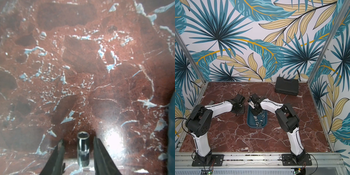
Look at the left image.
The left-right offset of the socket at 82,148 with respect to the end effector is 3 millimetres to the right.
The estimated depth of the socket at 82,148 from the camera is 87 millimetres.
